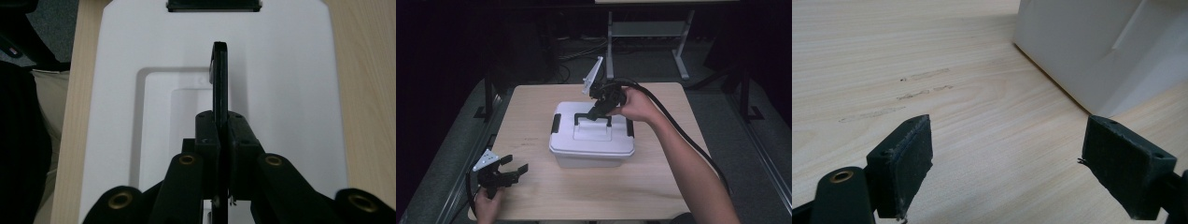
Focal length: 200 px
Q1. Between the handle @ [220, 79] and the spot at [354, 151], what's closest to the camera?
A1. The handle @ [220, 79].

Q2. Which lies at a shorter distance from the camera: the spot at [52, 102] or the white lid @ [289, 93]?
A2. The white lid @ [289, 93].

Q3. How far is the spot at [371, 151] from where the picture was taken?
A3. Around 312mm.

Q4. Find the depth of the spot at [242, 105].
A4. Around 146mm.

